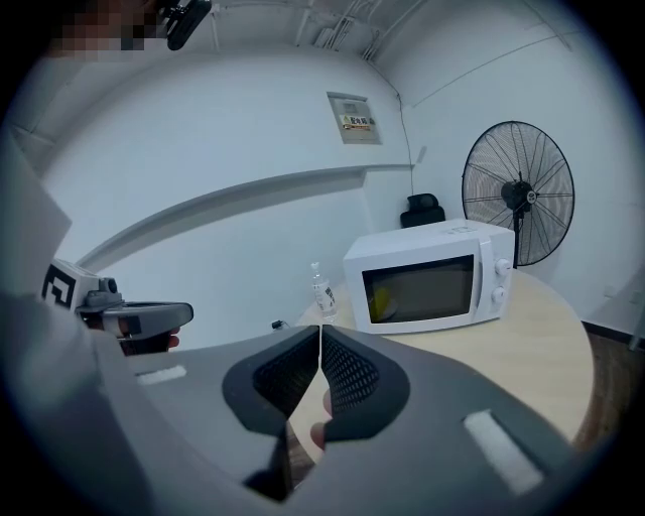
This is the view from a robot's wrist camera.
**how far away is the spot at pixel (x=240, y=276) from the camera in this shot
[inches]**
42.0 in

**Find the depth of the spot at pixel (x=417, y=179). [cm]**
136.6 cm

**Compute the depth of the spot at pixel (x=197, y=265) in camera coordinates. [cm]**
94.6 cm

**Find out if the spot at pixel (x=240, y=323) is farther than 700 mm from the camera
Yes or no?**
yes

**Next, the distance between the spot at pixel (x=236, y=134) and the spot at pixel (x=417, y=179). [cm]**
169.1 cm

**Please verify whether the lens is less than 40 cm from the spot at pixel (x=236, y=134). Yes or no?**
no

